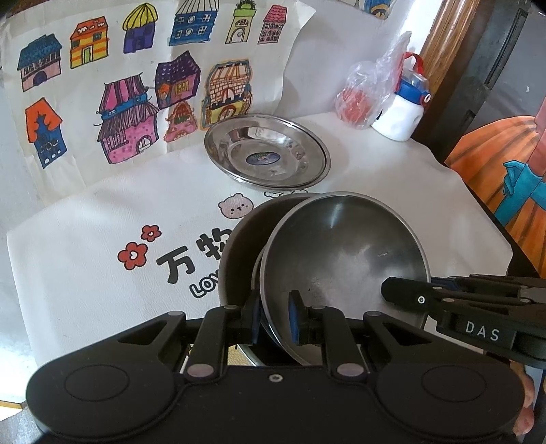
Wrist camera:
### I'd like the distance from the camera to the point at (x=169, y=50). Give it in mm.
I'd estimate 207 millimeters.

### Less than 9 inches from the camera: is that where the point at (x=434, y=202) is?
No.

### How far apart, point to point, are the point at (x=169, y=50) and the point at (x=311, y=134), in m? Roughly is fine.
Best guess: 0.24 meters.

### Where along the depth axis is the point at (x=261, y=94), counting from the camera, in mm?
351 millimeters.

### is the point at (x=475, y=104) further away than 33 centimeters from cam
Yes.

